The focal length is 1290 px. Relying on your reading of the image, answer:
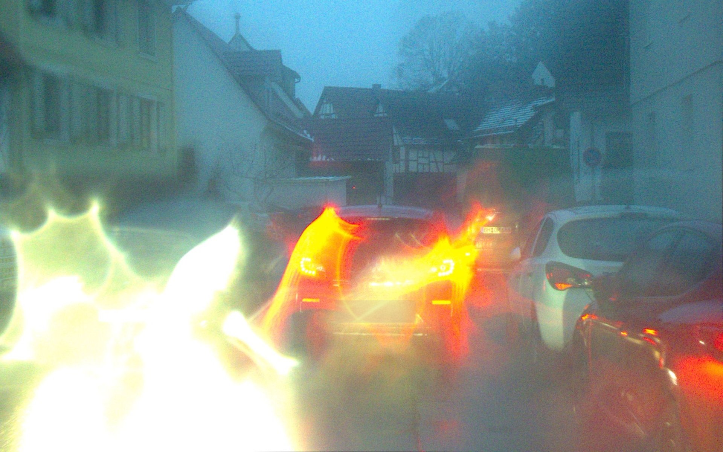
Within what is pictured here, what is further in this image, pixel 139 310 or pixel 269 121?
pixel 269 121

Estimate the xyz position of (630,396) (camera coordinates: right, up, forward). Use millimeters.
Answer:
(1454, -931, 6898)

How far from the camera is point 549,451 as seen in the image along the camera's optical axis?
7940mm

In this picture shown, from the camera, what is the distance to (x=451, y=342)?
11.6 m

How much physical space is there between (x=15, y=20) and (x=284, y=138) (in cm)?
3100

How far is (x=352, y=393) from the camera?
11.5 metres

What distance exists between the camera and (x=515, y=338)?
1089cm

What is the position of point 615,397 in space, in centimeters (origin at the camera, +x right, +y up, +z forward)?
(157, -107, 790)

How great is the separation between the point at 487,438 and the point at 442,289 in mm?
3353

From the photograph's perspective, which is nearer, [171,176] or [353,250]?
[353,250]

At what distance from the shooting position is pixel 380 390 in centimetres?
1149

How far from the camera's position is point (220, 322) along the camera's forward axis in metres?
13.3

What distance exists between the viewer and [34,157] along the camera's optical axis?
2925 cm

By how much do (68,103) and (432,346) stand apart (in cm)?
2187

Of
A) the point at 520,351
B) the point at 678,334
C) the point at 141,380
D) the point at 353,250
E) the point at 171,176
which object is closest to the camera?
the point at 678,334

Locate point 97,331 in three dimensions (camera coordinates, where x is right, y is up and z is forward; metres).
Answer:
(-2.65, -1.11, 13.08)

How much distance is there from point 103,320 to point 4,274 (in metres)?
3.89

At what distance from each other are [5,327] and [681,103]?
1333cm

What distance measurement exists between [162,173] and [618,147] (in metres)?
13.4

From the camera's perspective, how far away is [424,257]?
11659 millimetres

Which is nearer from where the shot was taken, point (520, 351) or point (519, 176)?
point (520, 351)

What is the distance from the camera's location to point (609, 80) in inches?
1504

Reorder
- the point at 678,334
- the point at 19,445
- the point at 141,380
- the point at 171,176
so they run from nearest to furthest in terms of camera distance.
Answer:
the point at 678,334, the point at 19,445, the point at 141,380, the point at 171,176
